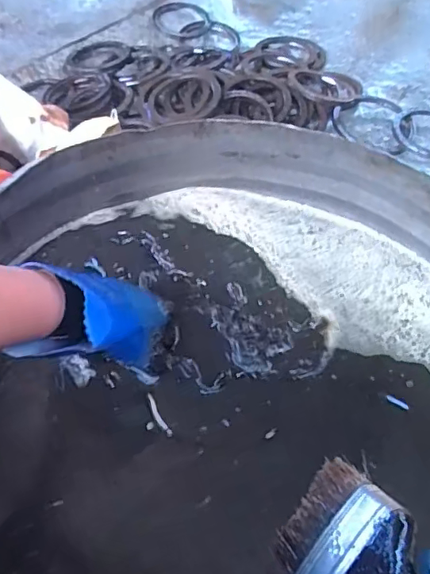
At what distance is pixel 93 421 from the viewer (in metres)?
0.462

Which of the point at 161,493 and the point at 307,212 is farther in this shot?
the point at 307,212

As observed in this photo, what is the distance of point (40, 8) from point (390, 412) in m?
1.383

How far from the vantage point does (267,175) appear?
583mm

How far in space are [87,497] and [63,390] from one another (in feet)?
0.315

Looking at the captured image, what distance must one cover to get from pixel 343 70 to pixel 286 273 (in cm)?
79.1

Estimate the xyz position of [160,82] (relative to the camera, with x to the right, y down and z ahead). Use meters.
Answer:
(-0.102, -0.386, 1.058)

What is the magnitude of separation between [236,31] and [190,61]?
0.538 feet

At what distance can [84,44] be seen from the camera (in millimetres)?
1229

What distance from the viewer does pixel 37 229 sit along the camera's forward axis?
55.8 cm

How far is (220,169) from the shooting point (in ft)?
1.915

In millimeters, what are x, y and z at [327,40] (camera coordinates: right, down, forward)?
(255, -558, 1255)

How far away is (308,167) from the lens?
56.0 cm

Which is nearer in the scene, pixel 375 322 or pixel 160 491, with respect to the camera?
pixel 160 491

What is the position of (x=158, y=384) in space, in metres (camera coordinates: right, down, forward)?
(-0.051, 0.088, 0.487)

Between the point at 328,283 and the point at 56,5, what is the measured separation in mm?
1219

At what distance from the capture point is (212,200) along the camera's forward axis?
595mm

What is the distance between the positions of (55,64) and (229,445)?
0.995m

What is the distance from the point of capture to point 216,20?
1310 mm

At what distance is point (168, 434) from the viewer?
1.521 feet

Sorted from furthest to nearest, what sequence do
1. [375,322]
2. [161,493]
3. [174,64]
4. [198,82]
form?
[174,64]
[198,82]
[375,322]
[161,493]

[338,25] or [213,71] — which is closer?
[213,71]

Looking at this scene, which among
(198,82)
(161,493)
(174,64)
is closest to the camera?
(161,493)
